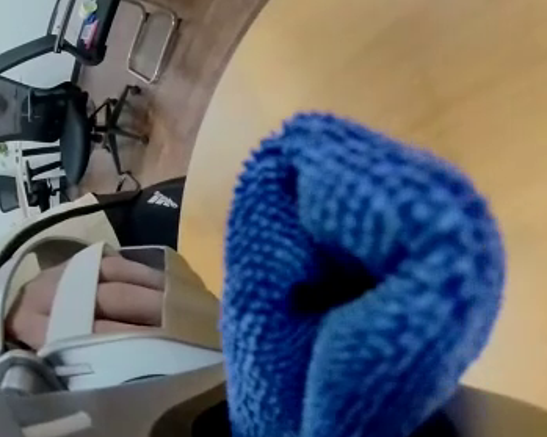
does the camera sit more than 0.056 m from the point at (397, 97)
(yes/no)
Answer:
yes
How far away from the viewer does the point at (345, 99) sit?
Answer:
0.127 m
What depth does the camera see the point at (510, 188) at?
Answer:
0.084 m
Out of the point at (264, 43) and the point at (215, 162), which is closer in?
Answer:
the point at (264, 43)
